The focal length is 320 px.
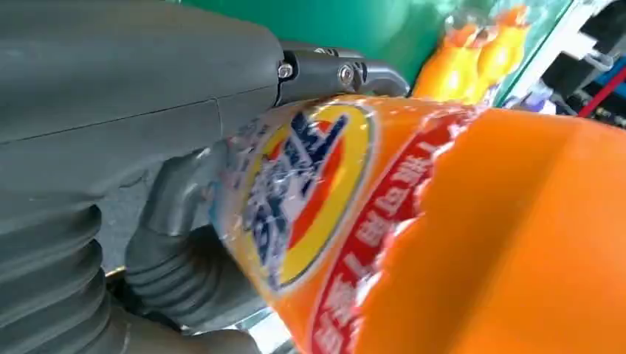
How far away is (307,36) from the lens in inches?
10.58

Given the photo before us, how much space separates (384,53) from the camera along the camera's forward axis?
13.97 inches

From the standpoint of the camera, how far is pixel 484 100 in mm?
491
